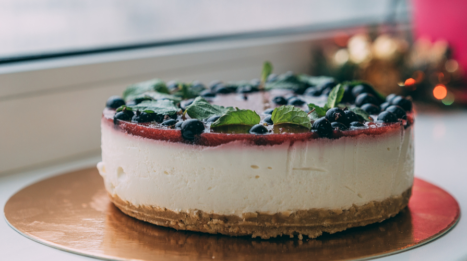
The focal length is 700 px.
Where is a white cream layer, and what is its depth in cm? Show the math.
Location: (256, 174)
Edges: (100, 174), (410, 171)
Span in the image = √((410 - 100)² + (174 - 171)²) = 310 px
Real span ≈ 19.9 cm
Distance from the camera = focal length · real span / span in the image = 700 · 19.9 / 310 = 44.9 cm
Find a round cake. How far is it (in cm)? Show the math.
Location: (259, 156)
Edges: (103, 153), (413, 156)
Span in the image = √((413 - 103)² + (156 - 153)²) = 310 px
Real span ≈ 20.1 cm
Distance from the camera = focal length · real span / span in the image = 700 · 20.1 / 310 = 45.4 cm
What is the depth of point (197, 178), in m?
0.450
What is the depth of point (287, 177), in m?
0.444
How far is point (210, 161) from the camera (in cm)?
44.5
